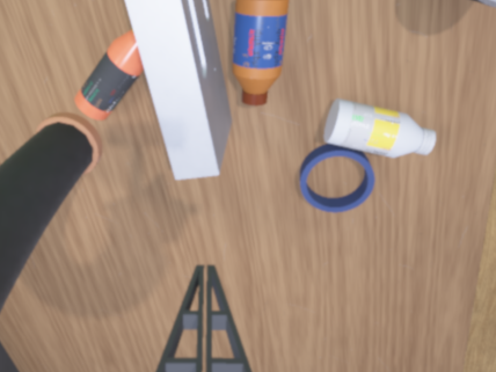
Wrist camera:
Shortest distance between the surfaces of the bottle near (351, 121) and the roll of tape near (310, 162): 0.8cm
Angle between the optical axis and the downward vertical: 31°
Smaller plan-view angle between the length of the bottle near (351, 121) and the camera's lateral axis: 13°
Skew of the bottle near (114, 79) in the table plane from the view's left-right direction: 47°
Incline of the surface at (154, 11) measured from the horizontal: 0°
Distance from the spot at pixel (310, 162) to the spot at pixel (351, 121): 8.1cm
